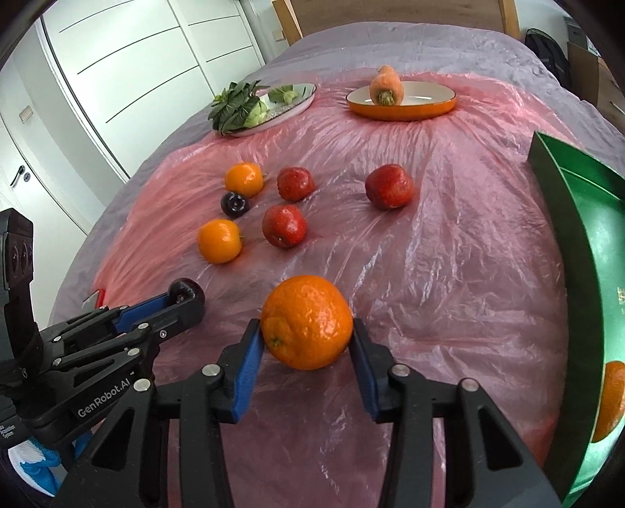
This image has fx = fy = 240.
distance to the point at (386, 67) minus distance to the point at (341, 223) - 5 inches.
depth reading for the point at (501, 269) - 4 inches.
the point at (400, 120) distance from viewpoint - 10 inches.
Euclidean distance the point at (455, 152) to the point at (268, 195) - 7 inches.
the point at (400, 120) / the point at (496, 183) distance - 6 inches.
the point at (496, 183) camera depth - 5 inches.
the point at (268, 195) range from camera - 9 inches.
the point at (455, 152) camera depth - 7 inches.
